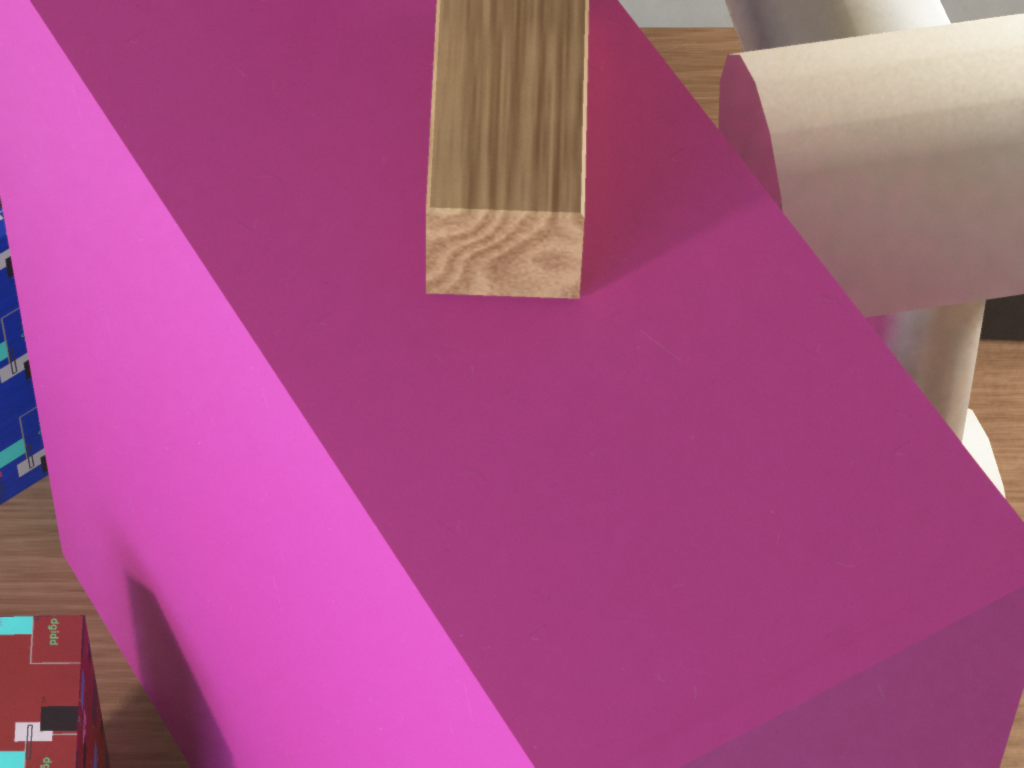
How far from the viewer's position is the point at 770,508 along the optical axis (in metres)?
1.143

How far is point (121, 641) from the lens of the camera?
1.668 m

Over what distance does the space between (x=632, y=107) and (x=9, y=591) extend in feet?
1.914

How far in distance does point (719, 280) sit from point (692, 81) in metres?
0.703

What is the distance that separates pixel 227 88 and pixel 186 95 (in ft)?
0.049

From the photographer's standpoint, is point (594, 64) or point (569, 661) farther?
point (594, 64)

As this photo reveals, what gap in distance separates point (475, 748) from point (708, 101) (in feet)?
2.598

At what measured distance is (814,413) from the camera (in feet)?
3.818

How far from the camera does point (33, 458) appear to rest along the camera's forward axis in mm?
1714

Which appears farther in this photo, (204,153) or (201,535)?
(201,535)

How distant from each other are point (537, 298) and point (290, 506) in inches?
4.85

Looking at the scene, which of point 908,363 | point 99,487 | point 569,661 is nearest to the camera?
point 569,661

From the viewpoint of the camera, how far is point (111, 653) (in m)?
1.680

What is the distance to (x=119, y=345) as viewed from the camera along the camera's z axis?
4.513ft

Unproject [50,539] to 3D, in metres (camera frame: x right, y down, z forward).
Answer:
(-0.231, 0.078, 1.715)

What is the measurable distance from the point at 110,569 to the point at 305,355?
0.463m

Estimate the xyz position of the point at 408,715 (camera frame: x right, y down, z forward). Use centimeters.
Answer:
(-3.6, 11.7, 120.8)

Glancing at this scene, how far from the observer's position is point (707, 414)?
1.163 m

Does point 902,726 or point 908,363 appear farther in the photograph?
point 908,363

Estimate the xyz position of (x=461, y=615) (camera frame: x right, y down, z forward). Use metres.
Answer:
(-0.016, 0.075, 1.118)

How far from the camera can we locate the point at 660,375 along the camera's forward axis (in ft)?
3.842

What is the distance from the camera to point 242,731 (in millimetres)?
1492

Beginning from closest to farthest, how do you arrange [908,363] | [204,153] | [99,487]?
1. [204,153]
2. [908,363]
3. [99,487]
